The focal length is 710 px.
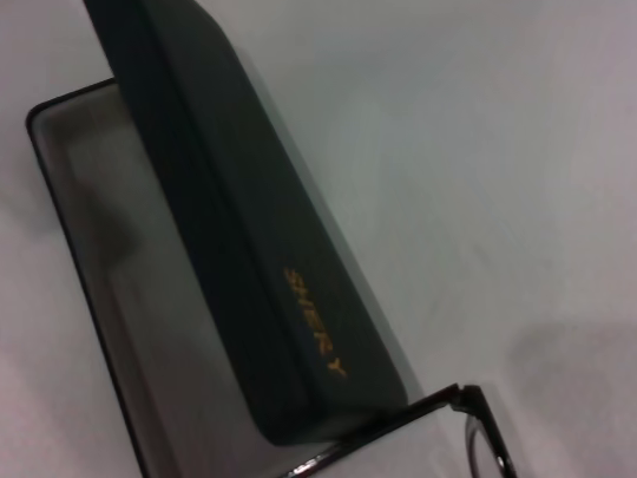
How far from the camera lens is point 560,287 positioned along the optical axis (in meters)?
0.266

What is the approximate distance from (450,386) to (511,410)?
0.022 m

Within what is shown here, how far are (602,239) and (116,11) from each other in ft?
0.626

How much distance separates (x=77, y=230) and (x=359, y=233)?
10.8cm

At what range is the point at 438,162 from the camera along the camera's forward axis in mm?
285

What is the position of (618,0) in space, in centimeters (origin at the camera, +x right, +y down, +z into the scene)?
(13.4, -10.6, 32.1)

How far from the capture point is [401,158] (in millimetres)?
286

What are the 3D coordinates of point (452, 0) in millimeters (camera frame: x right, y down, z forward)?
(60, -107, 321)

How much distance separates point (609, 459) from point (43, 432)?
0.626ft

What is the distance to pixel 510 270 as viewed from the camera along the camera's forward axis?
0.268 m

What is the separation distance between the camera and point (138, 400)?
24.9 cm

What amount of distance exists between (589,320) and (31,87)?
240mm

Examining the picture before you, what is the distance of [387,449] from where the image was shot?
24.0 centimetres

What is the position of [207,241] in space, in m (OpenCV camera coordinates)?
(-0.029, 0.001, 0.183)

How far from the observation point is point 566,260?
27.0cm

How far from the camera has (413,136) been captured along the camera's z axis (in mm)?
290

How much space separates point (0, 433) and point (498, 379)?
0.172 m

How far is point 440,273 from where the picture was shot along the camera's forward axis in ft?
0.875
